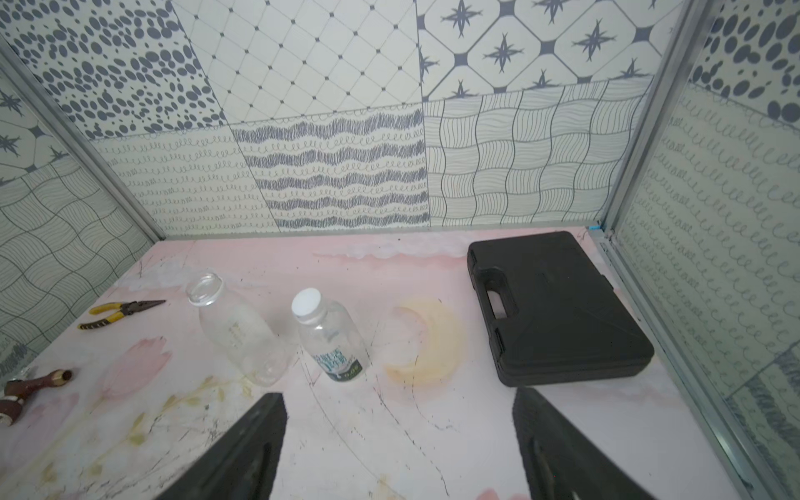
what's the forward distance to the white cap at 306,301 from the fingertips along the gripper's axis
Report lengths in inches. Reply in plain English.

About 8.5 inches.

what's the forward distance to the bottle at 234,325 from the fingertips along the gripper's axis
Report lengths in inches. Reply in plain English.

About 8.6 inches.

The gripper must shift which way to line up with the white cap at 306,301, left or right? Reply in plain English.

Hmm, left.

